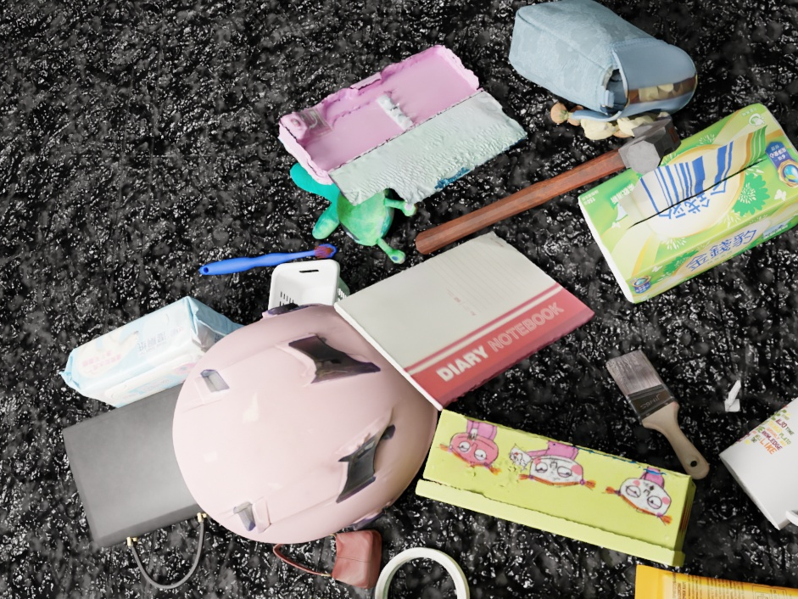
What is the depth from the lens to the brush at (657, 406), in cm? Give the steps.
Edge pixels: (623, 355), (700, 479)
True span parallel to the image plane ≈ 13.2 cm
Span in pixels = √((700 - 623)² + (479 - 355)²) = 146 px
Focal length ≈ 780 px
Depth = focal length × true span / span in pixels = 780 × 13.2 / 146 = 70.5 cm
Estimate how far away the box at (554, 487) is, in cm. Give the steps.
Edge pixels: (429, 452), (688, 522)
True span parallel to the image plane ≈ 23.3 cm
Span in pixels = √((688 - 429)² + (522 - 452)²) = 268 px
Depth = focal length × true span / span in pixels = 780 × 23.3 / 268 = 67.8 cm
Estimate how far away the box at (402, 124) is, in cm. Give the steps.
Edge pixels: (312, 179), (490, 94)
True span parallel to the image plane ≈ 21.1 cm
Span in pixels = √((490 - 312)² + (179 - 94)²) = 197 px
Depth = focal length × true span / span in pixels = 780 × 21.1 / 197 = 83.5 cm
